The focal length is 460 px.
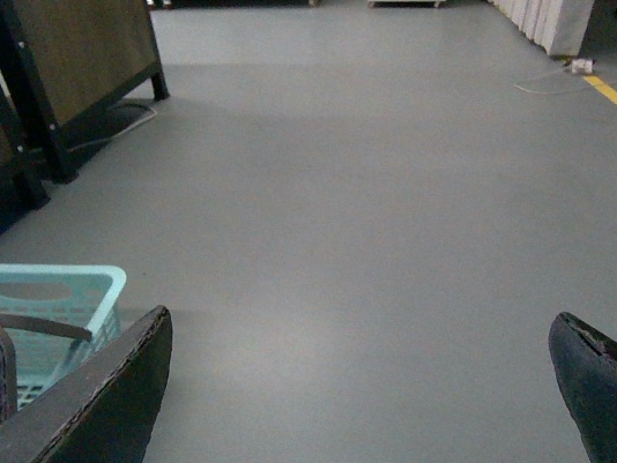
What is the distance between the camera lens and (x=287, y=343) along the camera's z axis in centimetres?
76.2

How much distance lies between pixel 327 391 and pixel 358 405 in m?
0.05

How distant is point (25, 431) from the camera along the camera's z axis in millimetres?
66

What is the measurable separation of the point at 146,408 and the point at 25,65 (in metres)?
1.23

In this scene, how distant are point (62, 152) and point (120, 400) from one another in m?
1.29

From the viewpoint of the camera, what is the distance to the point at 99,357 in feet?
0.26

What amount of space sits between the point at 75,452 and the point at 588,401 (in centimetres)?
8.9

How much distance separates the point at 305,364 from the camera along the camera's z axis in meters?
0.73

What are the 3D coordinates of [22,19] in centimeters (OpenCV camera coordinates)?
(-65.3, -48.6, 105.2)

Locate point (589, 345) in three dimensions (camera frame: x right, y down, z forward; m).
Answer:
(0.053, 0.022, 0.085)

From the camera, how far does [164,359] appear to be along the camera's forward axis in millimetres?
94

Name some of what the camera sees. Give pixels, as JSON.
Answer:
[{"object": "panel", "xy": [69, 34]}, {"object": "floor", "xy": [357, 171]}]

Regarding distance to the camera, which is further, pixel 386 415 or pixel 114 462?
pixel 386 415

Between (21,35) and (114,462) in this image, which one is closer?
(114,462)

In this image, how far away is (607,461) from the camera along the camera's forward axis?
8.2 cm

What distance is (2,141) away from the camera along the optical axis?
103.0 centimetres

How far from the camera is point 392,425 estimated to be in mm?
632

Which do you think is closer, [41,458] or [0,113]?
[41,458]
